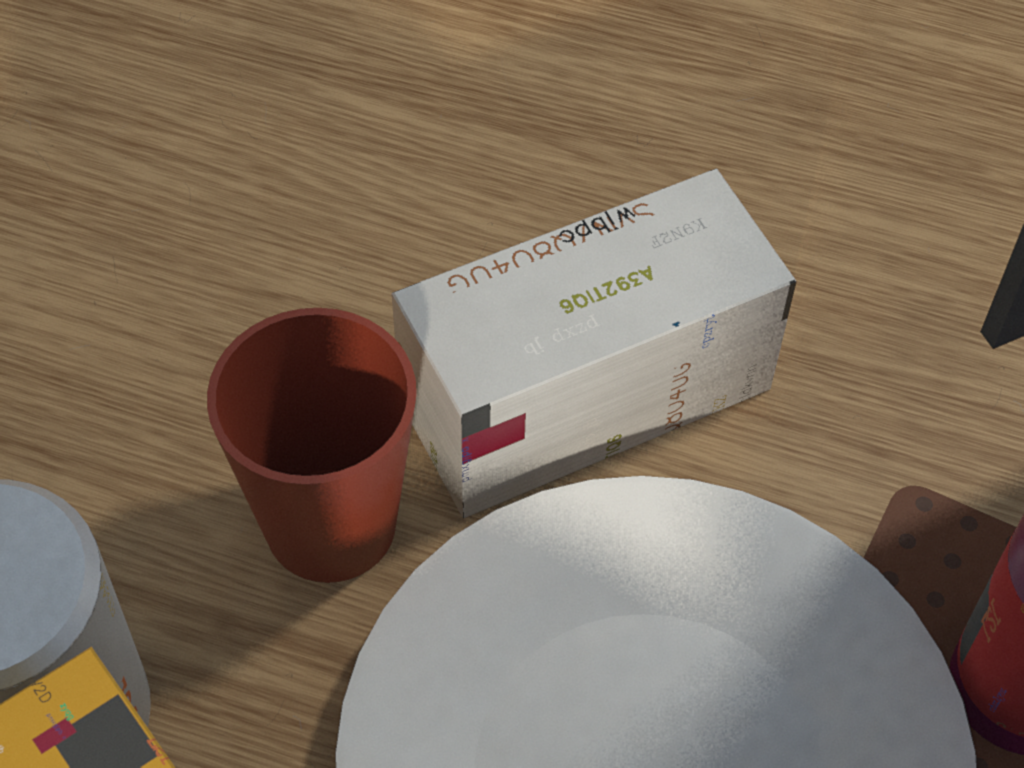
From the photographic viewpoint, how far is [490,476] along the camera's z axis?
681mm

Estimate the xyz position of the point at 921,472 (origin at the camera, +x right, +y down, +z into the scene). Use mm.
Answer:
(159, 34, 712)

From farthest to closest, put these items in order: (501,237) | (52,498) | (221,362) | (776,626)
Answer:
(501,237), (776,626), (221,362), (52,498)

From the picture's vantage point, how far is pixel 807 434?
721 mm

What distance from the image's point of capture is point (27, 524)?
57.0 cm

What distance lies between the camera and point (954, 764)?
62.3 centimetres

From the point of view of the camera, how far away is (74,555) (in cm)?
56.5

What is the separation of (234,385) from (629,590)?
163mm

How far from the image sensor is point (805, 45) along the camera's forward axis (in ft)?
2.736

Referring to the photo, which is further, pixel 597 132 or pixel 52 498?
pixel 597 132

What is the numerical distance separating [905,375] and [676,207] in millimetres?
125

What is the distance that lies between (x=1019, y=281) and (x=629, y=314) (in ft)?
0.460

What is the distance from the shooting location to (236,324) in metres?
0.746

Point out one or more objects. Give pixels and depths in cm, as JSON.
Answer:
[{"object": "cup", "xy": [317, 424], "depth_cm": 68.3}]

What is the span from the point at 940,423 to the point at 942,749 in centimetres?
14.8

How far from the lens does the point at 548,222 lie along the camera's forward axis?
777 millimetres

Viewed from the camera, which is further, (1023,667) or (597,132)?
(597,132)

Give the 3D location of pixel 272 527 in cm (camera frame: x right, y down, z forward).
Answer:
(-8.5, 5.1, 64.7)
